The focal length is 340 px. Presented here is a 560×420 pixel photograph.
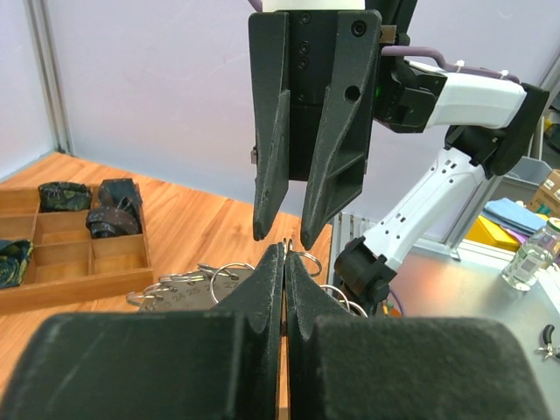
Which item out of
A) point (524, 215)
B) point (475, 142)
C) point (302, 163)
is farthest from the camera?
point (524, 215)

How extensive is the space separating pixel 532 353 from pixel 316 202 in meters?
0.688

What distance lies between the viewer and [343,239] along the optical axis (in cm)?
79.2

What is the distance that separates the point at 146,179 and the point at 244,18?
0.424 metres

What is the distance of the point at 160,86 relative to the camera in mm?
767

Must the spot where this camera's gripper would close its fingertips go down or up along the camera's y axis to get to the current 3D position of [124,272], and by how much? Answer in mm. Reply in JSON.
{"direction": "down", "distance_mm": 74}

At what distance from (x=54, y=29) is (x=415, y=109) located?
0.818 m

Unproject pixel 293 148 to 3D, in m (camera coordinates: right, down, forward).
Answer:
(0.005, -0.041, 0.219)

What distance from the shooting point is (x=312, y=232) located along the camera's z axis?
160 mm

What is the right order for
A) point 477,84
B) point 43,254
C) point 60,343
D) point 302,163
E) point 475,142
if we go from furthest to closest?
point 43,254 > point 475,142 > point 477,84 > point 302,163 > point 60,343

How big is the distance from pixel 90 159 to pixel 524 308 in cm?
110.1

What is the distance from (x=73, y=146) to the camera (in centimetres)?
89.2

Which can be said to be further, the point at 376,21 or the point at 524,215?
the point at 524,215

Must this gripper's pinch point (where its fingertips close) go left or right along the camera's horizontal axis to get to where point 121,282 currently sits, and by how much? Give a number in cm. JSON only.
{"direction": "left", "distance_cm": 25.7}

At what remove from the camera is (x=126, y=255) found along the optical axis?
611mm

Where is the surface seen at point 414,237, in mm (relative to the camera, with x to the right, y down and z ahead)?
(196, 37, 519)

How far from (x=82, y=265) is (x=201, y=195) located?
1.014 feet

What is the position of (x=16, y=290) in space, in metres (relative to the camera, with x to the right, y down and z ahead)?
(-0.373, 0.108, 0.467)

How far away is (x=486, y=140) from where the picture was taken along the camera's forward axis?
464 millimetres

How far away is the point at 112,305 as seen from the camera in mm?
532

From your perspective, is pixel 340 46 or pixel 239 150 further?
pixel 239 150

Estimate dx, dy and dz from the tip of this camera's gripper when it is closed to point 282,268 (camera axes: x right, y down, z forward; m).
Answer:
(0.000, 0.000, -0.033)

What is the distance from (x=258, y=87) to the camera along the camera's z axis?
0.605 feet

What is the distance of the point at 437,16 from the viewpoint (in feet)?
2.000

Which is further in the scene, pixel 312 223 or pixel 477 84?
pixel 477 84

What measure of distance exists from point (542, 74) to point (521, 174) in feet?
5.917

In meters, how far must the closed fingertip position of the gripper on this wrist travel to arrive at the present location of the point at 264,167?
0.048
